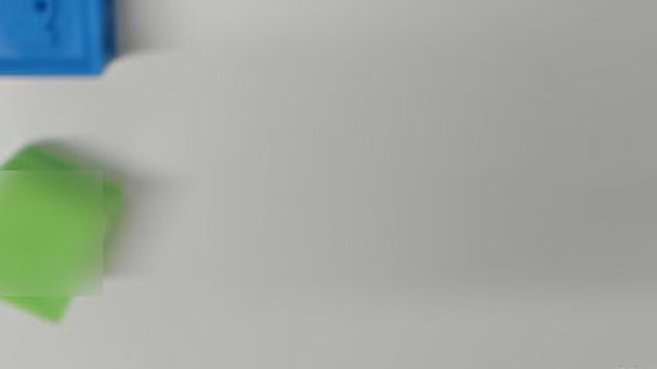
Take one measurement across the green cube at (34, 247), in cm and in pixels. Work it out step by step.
Physical size ~ 7.9 cm
Opposite edges: (16, 305), (64, 156)
Apparent size = sqrt((64 - 16)**2 + (305 - 156)**2) = 157 px
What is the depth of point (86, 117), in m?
0.444
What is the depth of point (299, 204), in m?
0.455
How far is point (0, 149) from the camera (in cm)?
44.6
